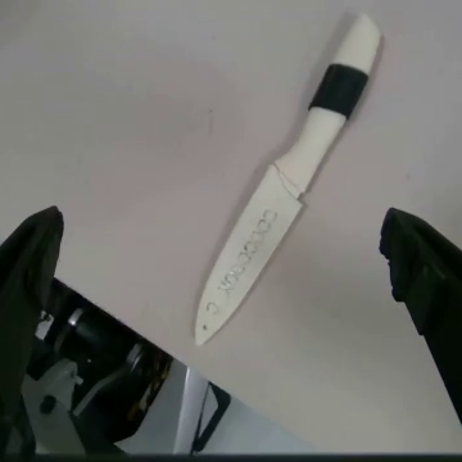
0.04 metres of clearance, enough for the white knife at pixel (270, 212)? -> Yes
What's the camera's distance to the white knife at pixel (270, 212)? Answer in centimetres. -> 22.4 centimetres
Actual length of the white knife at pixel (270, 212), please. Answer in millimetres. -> 189 millimetres
